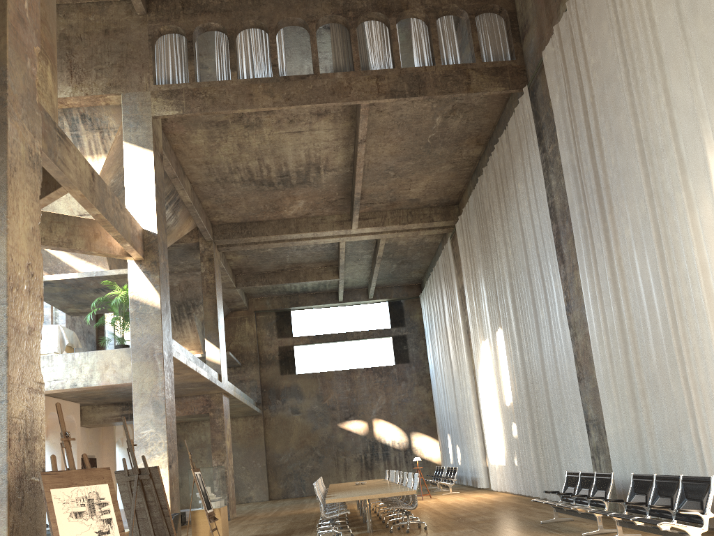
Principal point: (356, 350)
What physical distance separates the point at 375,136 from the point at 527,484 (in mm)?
9529

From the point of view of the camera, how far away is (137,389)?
38.3 ft

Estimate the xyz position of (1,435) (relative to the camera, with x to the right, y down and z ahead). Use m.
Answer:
(-2.77, 0.66, 4.78)

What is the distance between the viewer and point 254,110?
507 inches

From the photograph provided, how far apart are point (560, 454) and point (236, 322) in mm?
19019

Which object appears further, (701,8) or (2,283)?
(701,8)

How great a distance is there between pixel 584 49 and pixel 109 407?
51.9 ft

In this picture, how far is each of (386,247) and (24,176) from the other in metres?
19.0

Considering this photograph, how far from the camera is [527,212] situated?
43.8 ft

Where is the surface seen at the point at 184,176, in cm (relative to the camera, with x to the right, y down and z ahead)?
(-458, -464, 1627)

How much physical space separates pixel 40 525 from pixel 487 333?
14.1m

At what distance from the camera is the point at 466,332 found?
20727 mm

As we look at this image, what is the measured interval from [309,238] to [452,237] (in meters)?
5.09

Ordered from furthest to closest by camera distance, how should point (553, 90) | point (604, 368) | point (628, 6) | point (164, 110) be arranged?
point (164, 110) → point (553, 90) → point (604, 368) → point (628, 6)

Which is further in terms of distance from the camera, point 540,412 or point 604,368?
point 540,412

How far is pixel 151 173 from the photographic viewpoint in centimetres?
1247

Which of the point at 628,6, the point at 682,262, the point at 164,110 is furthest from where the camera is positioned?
the point at 164,110

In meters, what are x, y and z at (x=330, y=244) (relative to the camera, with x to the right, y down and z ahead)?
(-1.00, -3.96, 22.87)

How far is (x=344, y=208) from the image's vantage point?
1972cm

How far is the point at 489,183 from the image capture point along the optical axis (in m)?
16.1

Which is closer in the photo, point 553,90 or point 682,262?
point 682,262

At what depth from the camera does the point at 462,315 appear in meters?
20.8

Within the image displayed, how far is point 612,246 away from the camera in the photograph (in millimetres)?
9858
